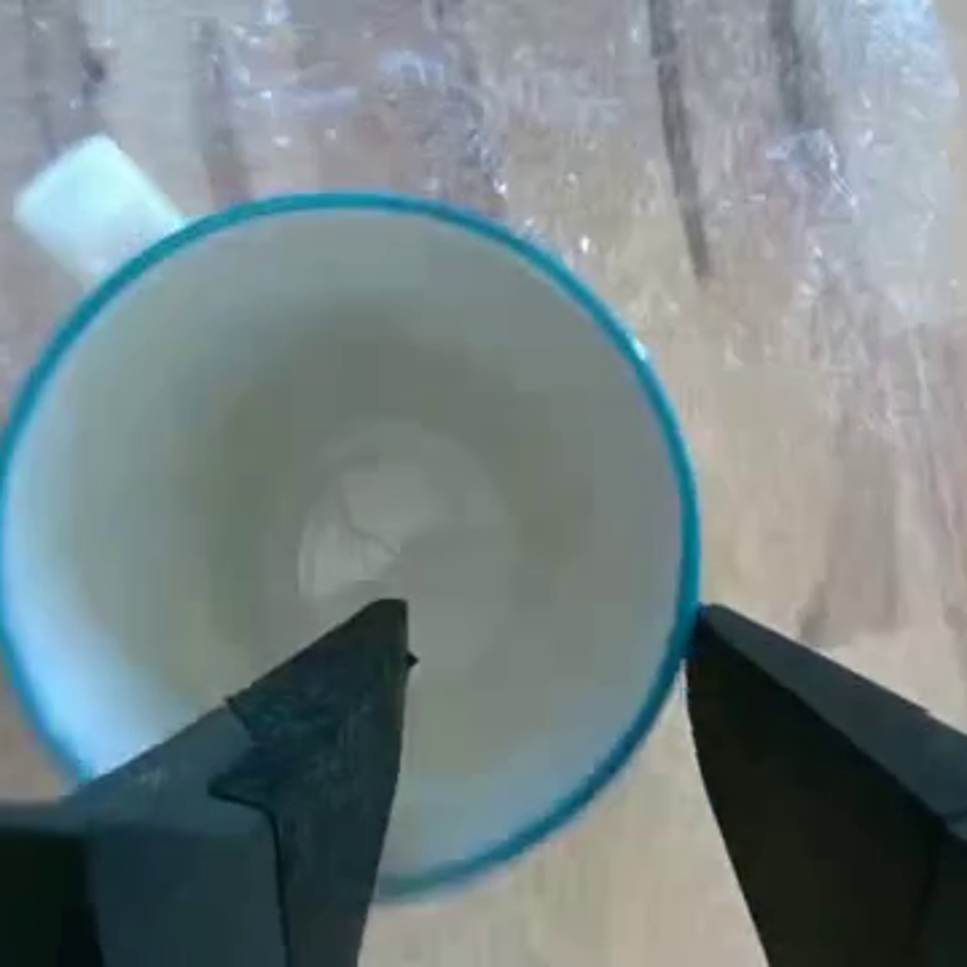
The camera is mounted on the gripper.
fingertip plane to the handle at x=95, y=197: 0.129 m
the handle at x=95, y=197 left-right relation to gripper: left
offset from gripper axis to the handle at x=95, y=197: left by 0.104 m / up by 0.050 m
